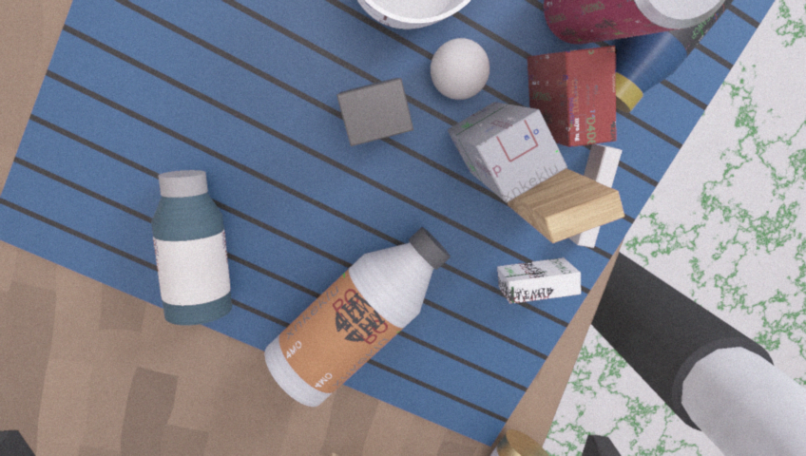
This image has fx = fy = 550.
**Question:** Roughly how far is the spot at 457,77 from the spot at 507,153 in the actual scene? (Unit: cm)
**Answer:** 7.9

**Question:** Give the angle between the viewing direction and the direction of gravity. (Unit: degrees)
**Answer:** 16

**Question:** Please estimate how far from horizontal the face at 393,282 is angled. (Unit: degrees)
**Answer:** 33

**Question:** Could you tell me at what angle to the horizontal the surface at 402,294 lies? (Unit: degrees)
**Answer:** 30

